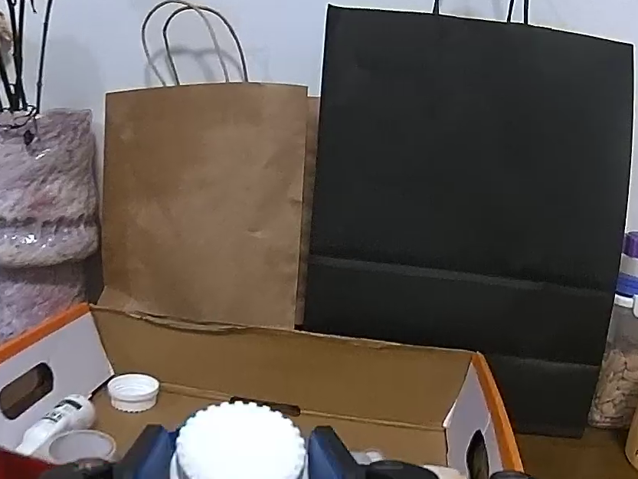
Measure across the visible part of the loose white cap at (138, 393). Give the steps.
Actual size ≈ 4.1 cm
Opposite edges: (108, 393), (158, 393)
Size in pixels = 158 − 108 = 50 px
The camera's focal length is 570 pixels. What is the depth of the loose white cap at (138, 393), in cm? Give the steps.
Distance = focal length × actual size / size in pixels = 570 × 4.1 / 50 = 46.7 cm
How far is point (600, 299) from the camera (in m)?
0.39
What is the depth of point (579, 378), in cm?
40.9
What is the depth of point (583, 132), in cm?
36.5
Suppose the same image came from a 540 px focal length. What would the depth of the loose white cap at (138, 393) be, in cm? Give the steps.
Distance = focal length × actual size / size in pixels = 540 × 4.1 / 50 = 44.3 cm
